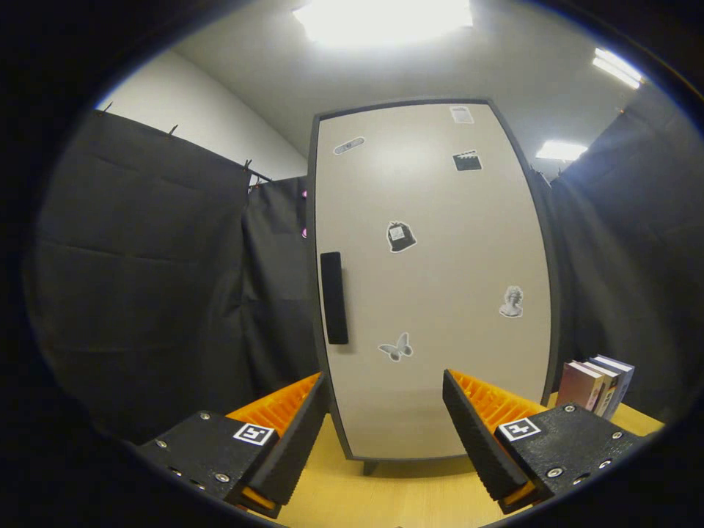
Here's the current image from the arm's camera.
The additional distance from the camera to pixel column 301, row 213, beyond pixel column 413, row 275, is 0.957 meters.
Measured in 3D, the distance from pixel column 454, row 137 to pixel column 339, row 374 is 0.462 meters.
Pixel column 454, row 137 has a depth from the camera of 0.312 meters.
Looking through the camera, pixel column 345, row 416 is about 0.316 meters away.
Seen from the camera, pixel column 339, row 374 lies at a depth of 0.324 meters.
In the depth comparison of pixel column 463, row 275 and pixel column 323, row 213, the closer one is pixel column 463, row 275.
